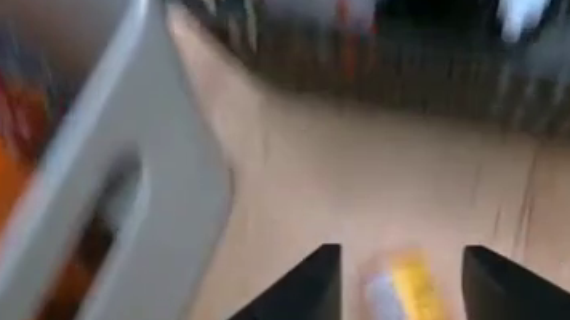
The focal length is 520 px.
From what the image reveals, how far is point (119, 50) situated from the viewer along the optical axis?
10.9cm

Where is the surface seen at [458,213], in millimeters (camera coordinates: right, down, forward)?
(54, 17, 154)

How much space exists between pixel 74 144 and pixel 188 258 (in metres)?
0.068

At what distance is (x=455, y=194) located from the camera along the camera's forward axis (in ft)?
0.516

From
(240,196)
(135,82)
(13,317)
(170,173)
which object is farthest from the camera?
(240,196)

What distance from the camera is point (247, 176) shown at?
175 millimetres

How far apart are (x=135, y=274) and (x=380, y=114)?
0.301 ft

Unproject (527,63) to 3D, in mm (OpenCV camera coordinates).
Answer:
(61, -24, 123)

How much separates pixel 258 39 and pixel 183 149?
39 mm

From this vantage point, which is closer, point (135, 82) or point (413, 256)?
point (135, 82)

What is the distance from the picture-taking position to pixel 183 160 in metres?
0.149

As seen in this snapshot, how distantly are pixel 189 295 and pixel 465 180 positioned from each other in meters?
0.092

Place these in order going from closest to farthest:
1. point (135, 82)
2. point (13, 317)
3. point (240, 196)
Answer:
point (13, 317)
point (135, 82)
point (240, 196)

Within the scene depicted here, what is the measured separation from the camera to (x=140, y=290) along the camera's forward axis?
142 millimetres

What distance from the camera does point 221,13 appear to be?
15.0cm

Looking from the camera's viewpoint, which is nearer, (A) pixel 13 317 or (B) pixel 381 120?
(A) pixel 13 317

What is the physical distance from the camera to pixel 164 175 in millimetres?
141

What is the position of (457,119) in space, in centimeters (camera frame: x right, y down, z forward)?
(5.7, -1.4, 16.6)

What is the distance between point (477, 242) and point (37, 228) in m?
0.115

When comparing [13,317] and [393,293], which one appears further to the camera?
[393,293]

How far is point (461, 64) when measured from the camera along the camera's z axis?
0.132 metres

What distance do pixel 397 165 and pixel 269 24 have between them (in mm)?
59

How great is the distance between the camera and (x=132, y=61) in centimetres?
11.1
